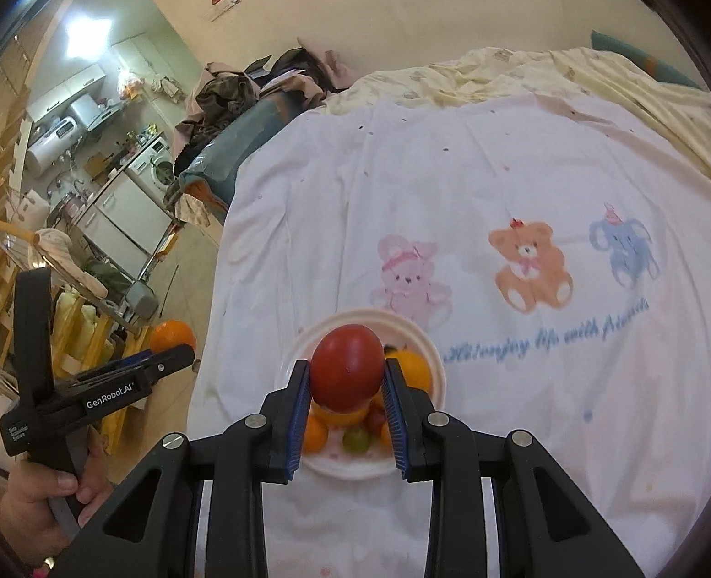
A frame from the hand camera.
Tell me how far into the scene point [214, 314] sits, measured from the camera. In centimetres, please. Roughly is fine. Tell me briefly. From the lens, point [214, 314] is about 46 centimetres away.
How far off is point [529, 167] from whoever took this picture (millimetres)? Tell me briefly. The camera is separated from point [529, 167] by 385 millimetres.
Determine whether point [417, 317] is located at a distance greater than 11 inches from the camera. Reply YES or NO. YES
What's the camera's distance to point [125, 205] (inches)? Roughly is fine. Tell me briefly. From where the picture was taken, point [125, 205] is about 70 inches away.
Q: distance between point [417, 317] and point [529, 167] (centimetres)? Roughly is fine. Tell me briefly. As the crow flies, point [417, 317] to point [529, 167] is 33 centimetres.
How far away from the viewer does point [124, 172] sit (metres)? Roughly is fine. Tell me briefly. From the viewpoint of this photo, point [124, 172] is 1.74 metres away.
